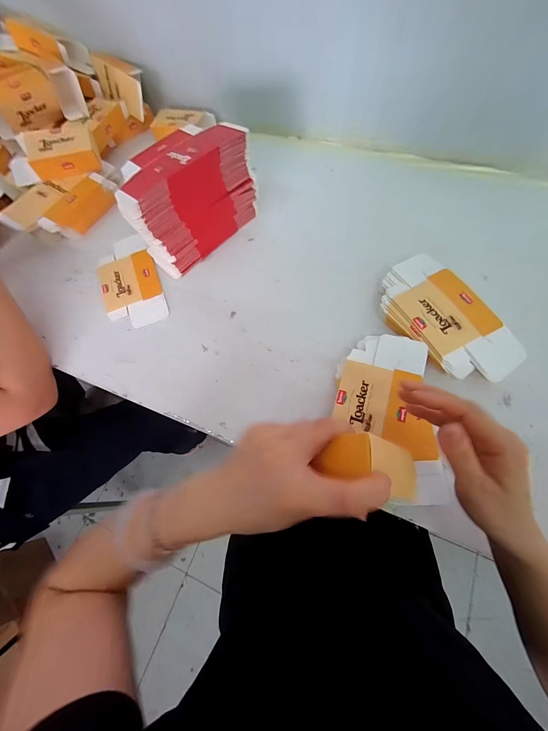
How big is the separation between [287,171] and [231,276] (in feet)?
0.976

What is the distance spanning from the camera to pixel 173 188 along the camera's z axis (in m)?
0.412

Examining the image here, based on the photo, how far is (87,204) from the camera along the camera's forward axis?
22.14 inches

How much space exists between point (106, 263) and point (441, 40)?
2.299 feet

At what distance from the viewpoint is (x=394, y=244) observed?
49.9 cm

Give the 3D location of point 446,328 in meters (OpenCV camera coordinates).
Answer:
(0.255, -0.055, 0.394)

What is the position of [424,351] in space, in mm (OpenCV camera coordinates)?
(221, -21, 391)

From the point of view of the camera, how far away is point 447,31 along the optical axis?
0.428 metres

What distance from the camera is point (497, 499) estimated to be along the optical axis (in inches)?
7.65

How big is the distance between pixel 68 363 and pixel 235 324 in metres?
0.301

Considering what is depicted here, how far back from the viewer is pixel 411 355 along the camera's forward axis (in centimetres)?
39.0

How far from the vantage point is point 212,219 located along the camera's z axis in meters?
0.498

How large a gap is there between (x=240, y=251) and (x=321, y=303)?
0.200 m

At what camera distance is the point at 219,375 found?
0.440 m

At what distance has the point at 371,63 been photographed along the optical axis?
49.3 cm

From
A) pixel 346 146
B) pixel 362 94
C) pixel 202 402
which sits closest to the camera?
pixel 202 402

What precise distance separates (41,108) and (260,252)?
582 millimetres

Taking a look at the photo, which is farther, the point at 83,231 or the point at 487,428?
the point at 83,231

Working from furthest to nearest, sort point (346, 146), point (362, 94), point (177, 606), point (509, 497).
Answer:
1. point (177, 606)
2. point (346, 146)
3. point (362, 94)
4. point (509, 497)

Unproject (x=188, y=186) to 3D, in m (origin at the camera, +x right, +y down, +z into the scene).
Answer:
(-0.137, -0.286, 0.426)

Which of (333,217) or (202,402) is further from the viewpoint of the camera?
(333,217)

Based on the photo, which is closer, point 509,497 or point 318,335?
point 509,497

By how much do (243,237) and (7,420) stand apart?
50.7 centimetres
